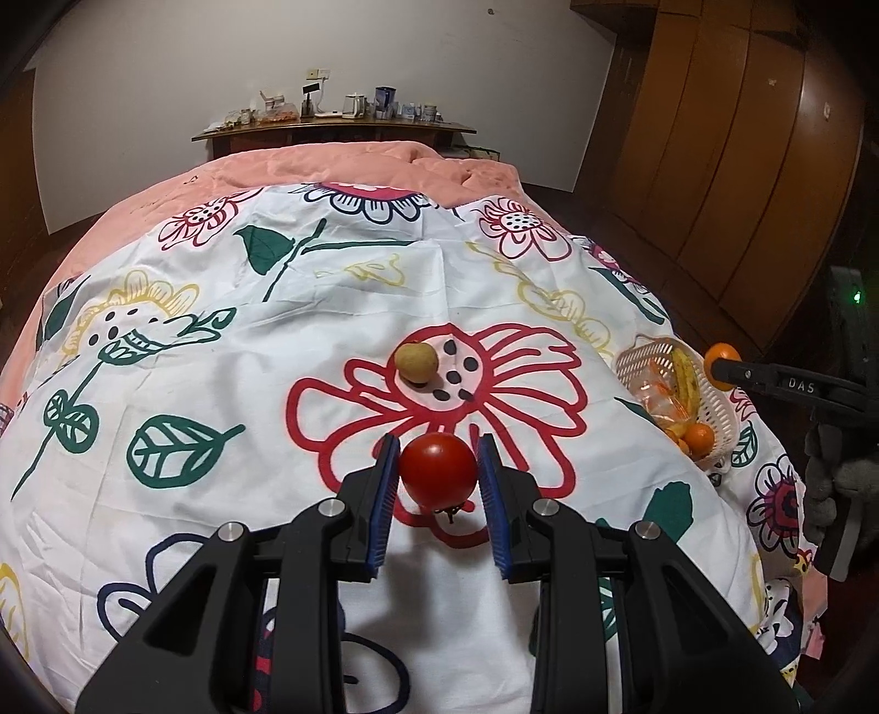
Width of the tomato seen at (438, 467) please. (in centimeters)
2.9 centimeters

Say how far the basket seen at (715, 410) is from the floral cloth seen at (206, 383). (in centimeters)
50.1 centimeters

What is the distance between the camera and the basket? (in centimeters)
30.8 centimeters

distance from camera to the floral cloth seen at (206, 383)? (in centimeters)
16.1 centimeters

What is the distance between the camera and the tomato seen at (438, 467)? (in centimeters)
11.3 centimeters

